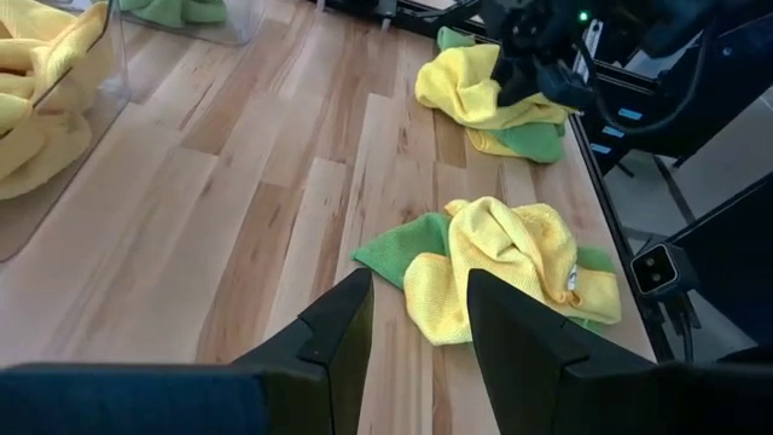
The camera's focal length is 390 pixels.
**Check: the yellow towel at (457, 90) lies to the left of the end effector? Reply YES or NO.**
NO

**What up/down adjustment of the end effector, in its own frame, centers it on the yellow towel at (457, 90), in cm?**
It's 4.2 cm up.

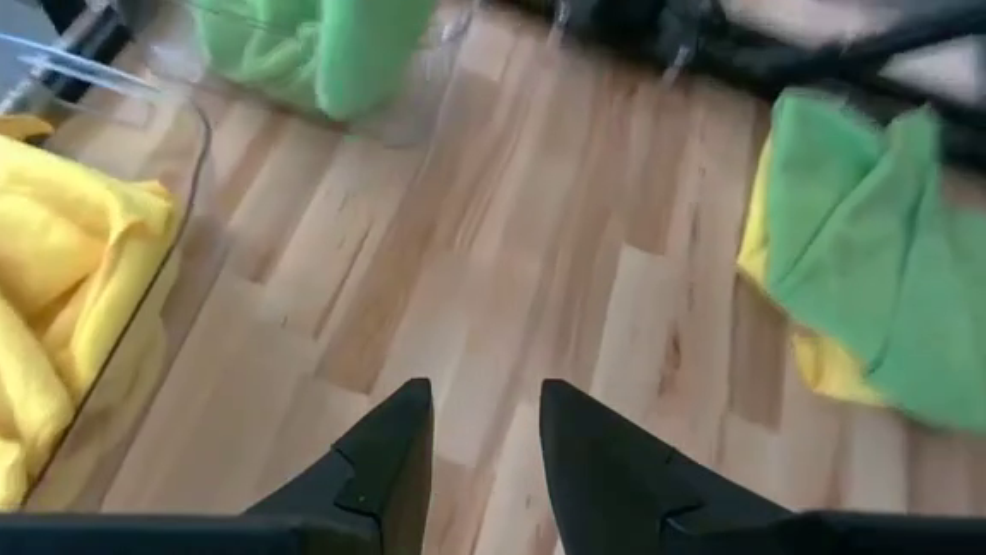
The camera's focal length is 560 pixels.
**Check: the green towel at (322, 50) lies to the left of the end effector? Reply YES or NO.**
YES

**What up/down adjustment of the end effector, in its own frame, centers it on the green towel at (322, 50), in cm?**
It's 9.3 cm up.

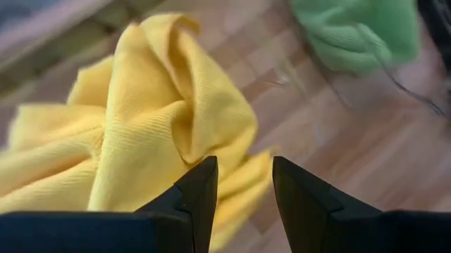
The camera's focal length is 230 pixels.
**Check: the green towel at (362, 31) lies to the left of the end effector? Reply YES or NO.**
NO

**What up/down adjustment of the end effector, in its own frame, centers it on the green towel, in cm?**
It's 7.0 cm up.

